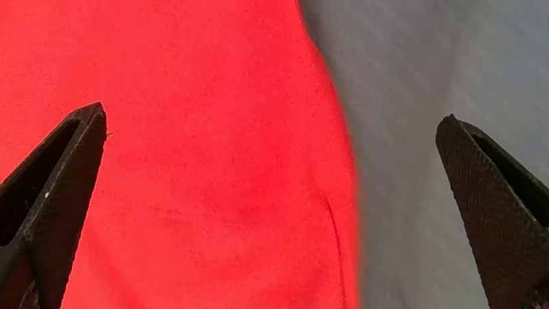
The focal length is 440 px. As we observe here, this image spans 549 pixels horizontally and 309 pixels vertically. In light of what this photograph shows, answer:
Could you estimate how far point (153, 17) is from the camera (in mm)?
156

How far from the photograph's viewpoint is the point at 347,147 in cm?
15.4

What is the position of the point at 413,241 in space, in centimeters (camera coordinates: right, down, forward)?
(5.0, 3.2, 16.5)

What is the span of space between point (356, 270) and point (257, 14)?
3.91 inches

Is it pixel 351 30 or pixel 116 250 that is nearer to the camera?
pixel 351 30

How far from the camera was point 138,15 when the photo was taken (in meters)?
0.156

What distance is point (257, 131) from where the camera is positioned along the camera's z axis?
0.159 m

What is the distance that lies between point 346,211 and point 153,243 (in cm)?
7.8

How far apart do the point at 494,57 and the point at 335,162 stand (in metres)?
0.062

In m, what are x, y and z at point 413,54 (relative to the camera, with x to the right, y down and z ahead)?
(0.046, -0.033, 0.148)

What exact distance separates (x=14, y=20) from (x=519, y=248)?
181 millimetres

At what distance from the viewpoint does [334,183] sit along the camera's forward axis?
0.515 ft

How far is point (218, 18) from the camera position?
152 mm

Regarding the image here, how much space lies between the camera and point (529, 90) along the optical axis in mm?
148

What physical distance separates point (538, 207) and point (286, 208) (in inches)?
3.51

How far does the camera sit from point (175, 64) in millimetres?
159

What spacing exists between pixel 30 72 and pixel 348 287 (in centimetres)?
15.0

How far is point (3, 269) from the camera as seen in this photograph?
64mm

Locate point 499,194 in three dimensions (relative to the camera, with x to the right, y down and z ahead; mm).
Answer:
(45, 8, 92)
